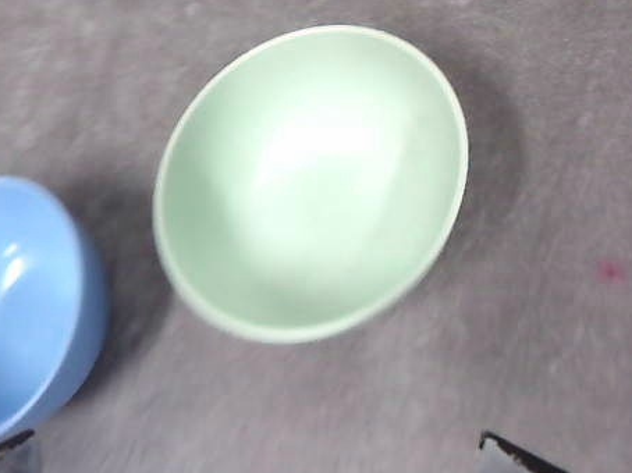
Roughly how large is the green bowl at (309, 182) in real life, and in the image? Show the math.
Actual size ≈ 13.7 cm
Opposite edges: (235, 335), (386, 34)
Size in pixels = sqrt((386 - 235)^2 + (335 - 34)^2) = 337 px
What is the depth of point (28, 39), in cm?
42.3
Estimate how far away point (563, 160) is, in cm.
27.5
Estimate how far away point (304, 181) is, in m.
0.32
